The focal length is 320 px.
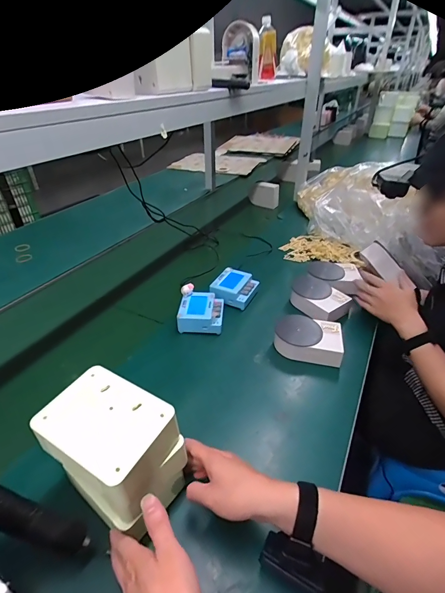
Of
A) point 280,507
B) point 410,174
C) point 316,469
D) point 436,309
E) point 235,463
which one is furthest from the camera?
point 436,309

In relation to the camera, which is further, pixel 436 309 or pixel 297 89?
pixel 297 89

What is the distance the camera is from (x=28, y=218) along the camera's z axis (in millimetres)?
1849

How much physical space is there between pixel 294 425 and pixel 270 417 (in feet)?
0.144

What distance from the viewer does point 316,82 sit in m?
1.189

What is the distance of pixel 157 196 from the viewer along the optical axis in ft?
5.060

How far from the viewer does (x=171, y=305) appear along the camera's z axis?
2.702 ft

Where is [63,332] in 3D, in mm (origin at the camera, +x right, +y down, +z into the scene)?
(-359, 82, 728)

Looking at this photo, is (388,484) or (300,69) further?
(300,69)

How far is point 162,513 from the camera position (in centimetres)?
33.3

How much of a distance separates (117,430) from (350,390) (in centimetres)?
44.6

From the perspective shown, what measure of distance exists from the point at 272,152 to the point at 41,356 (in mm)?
2033

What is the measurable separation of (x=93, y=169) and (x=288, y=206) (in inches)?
61.72

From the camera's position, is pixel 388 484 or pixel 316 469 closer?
pixel 316 469

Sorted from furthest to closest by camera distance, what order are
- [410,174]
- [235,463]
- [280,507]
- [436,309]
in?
[436,309] → [410,174] → [235,463] → [280,507]

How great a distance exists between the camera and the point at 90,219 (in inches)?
44.07

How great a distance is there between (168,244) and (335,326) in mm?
600

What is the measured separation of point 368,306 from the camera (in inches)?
28.65

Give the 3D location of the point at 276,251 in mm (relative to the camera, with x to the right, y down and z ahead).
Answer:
(174, -146, 1046)

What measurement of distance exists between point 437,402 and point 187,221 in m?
1.106

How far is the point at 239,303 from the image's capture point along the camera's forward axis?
79.3 cm

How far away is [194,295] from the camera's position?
77.0 centimetres

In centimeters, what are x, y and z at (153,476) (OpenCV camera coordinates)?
(-8.1, 21.2, 38.0)
